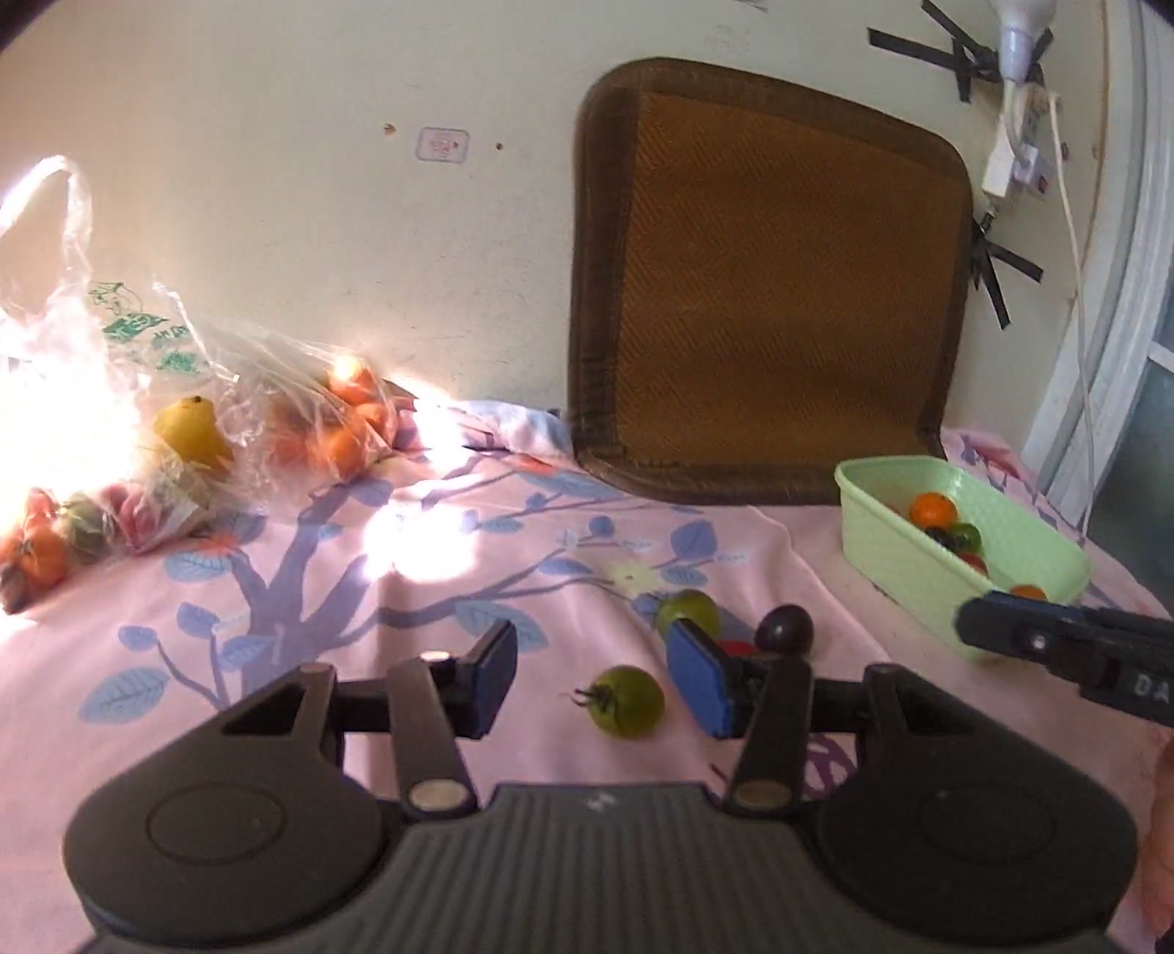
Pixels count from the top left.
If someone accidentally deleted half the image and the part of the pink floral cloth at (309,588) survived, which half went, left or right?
right
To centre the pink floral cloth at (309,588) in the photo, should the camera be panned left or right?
left
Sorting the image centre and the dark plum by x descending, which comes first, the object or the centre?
the object
